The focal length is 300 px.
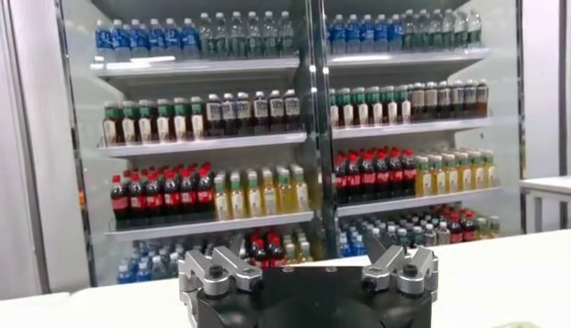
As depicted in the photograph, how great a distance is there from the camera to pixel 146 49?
1305 mm

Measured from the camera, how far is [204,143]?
4.164 ft

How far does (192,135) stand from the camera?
1.317m

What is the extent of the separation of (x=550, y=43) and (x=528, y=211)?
1.671 m

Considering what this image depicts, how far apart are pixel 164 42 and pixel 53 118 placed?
97.7 centimetres

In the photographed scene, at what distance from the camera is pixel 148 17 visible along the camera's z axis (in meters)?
1.378

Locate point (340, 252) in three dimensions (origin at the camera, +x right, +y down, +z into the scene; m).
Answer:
(0.254, 0.390, 1.366)

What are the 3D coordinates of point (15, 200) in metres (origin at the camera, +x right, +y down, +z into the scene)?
(-1.610, 0.187, 1.739)

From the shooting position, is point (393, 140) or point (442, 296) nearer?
point (442, 296)

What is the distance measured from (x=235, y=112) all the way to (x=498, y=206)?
1439 millimetres

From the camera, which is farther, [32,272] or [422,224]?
[32,272]

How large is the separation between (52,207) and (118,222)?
854 millimetres

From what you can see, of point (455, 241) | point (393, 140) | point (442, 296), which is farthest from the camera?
point (393, 140)

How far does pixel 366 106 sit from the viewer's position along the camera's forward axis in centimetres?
139.7

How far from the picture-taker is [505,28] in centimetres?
138.1

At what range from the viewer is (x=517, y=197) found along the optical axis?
1431 mm

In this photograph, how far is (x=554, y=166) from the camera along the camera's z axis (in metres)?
2.258

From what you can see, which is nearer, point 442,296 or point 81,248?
point 442,296

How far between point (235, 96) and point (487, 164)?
132.8 cm

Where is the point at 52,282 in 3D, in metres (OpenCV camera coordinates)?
(-1.436, 0.697, 1.793)

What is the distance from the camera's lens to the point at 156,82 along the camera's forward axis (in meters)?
1.383

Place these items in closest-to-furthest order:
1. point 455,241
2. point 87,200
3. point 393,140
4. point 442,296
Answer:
point 442,296
point 87,200
point 455,241
point 393,140

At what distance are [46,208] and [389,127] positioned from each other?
6.612ft
